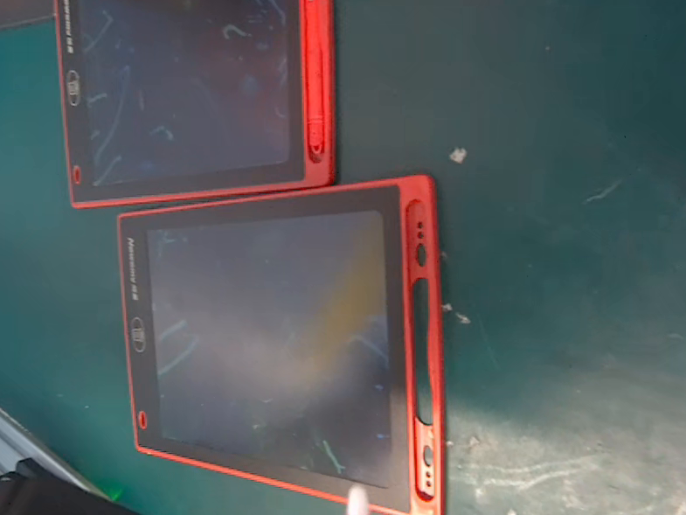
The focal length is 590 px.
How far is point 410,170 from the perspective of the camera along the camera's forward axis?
26.2cm

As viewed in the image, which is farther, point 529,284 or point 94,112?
point 94,112

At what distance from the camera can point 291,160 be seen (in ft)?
0.977

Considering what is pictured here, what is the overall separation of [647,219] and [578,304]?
1.43 inches

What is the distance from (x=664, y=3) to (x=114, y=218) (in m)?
0.320

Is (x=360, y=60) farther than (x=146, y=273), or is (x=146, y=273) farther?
(x=146, y=273)

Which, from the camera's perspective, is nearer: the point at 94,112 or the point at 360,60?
the point at 360,60

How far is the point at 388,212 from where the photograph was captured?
10.43 inches

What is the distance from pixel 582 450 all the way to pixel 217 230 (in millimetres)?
214

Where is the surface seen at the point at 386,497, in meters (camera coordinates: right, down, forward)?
(0.021, 0.106, 0.268)

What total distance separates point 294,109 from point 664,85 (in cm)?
16.1

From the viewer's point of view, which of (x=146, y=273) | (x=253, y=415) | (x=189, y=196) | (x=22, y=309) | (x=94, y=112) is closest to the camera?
(x=253, y=415)

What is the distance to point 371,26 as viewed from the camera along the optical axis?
0.273 m

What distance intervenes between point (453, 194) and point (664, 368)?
0.334ft

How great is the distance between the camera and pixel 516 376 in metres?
0.234

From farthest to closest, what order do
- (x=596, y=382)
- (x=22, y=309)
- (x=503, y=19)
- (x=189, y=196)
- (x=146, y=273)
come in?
(x=22, y=309), (x=146, y=273), (x=189, y=196), (x=503, y=19), (x=596, y=382)

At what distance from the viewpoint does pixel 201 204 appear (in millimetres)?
342

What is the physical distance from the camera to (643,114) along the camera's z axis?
0.208m

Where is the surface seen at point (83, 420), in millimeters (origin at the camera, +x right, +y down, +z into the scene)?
(-190, 112, 424)

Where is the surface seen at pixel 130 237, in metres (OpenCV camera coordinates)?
(-0.134, -0.011, 0.379)

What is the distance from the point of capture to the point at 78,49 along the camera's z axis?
403 mm

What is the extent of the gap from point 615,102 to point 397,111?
0.294 ft

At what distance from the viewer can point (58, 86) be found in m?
0.421
